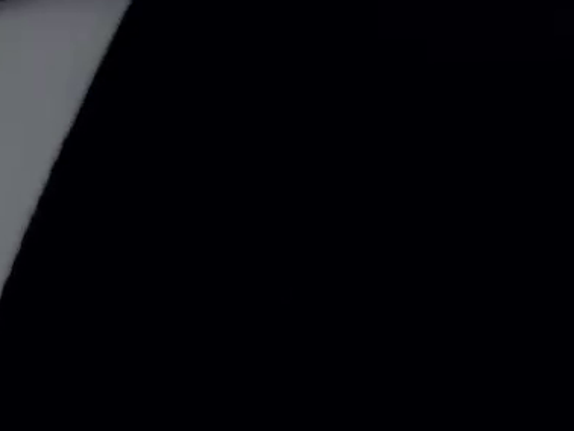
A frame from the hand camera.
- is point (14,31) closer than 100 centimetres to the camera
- Yes.
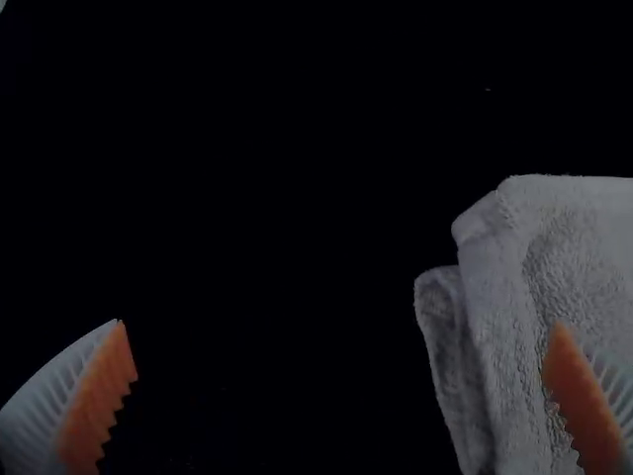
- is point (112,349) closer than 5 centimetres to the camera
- No.
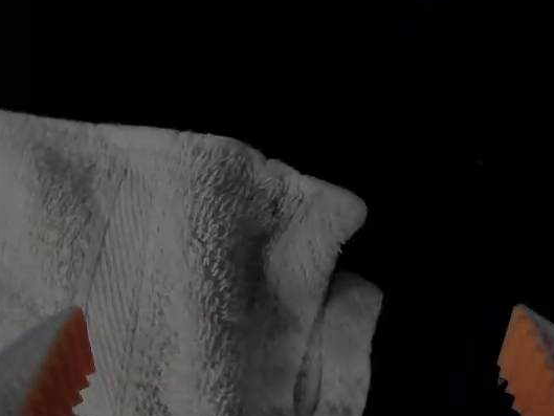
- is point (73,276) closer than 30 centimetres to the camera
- Yes.
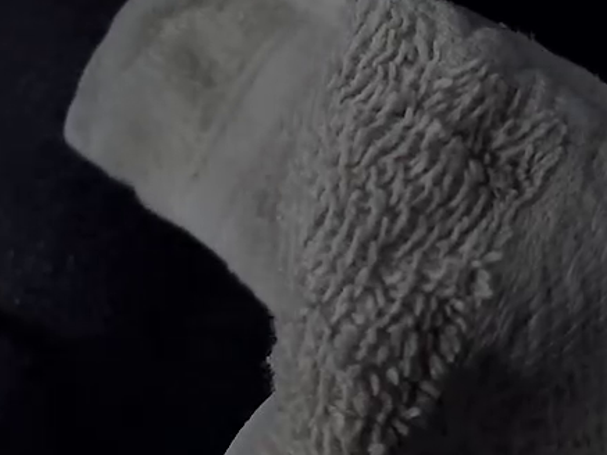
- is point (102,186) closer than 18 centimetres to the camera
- No.
